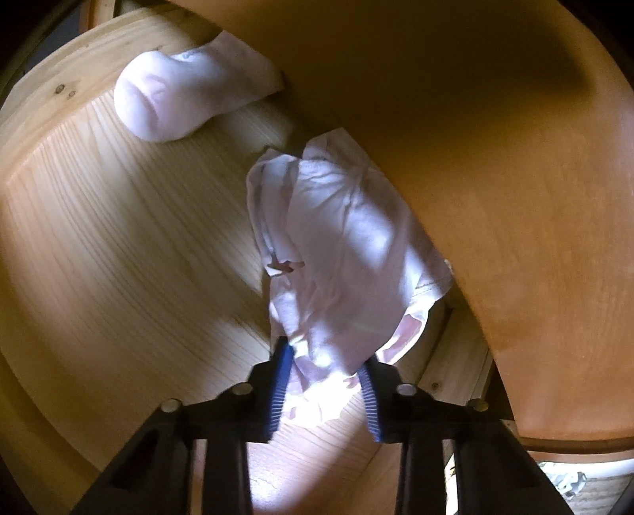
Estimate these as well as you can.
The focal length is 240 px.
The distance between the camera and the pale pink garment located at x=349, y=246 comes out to 95 millimeters.
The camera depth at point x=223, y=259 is 120 millimeters.
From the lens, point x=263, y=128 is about 135 millimeters away.
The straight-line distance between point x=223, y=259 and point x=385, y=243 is 81 millimeters.
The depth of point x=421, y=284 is 91 millimeters.
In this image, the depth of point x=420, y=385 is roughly 181 millimeters.
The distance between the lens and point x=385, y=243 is 91 millimeters.
